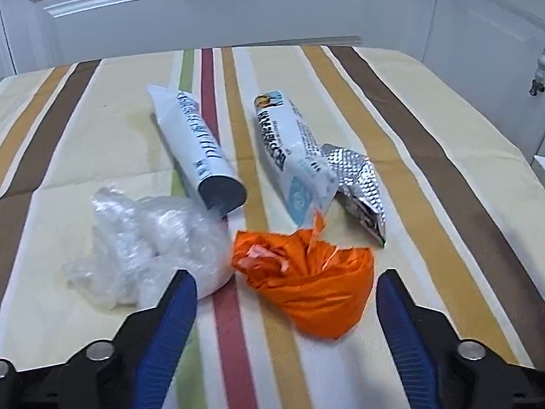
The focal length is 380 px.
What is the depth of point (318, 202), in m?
0.182
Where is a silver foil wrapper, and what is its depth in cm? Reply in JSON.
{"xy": [358, 188], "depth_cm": 19.8}
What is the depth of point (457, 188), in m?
0.229
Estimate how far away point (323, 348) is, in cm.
14.8
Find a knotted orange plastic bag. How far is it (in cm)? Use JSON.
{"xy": [321, 284], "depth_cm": 13.8}
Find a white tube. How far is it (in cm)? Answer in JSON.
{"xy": [207, 172], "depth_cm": 18.0}
